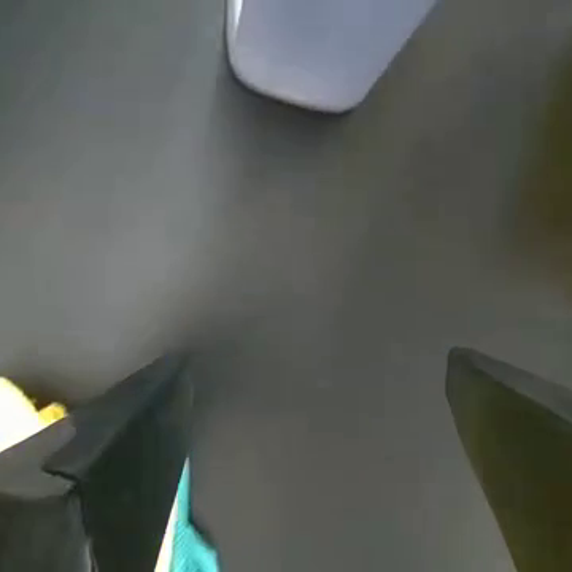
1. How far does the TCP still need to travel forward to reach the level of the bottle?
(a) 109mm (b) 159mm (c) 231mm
b
